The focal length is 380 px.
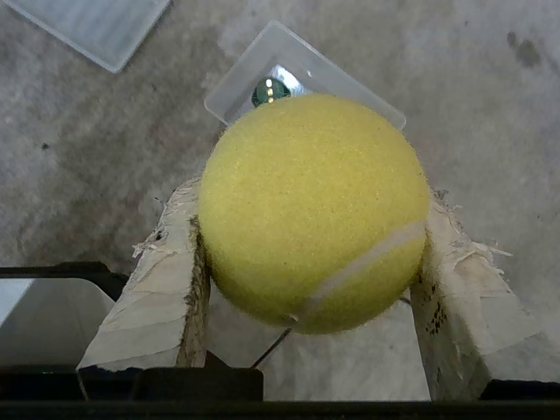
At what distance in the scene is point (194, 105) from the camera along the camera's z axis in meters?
0.663

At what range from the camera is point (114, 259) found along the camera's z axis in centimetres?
64.4

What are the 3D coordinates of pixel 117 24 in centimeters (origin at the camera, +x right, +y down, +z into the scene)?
(-30.0, -34.2, 68.1)

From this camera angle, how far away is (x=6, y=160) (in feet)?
2.186

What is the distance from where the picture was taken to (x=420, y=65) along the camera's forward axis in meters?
0.656

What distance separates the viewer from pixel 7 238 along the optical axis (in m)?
0.654

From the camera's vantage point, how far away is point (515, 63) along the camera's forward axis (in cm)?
65.3

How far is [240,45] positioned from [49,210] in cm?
45.0

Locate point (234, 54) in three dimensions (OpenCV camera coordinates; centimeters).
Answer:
(-8.3, -27.8, 67.0)

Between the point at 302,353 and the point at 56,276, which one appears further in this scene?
the point at 302,353

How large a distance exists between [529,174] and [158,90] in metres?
0.658

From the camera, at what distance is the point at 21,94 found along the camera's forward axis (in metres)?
0.677

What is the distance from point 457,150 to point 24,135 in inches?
30.24

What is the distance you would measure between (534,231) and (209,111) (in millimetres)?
590

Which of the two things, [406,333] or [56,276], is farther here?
[406,333]

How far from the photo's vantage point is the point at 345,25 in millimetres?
667
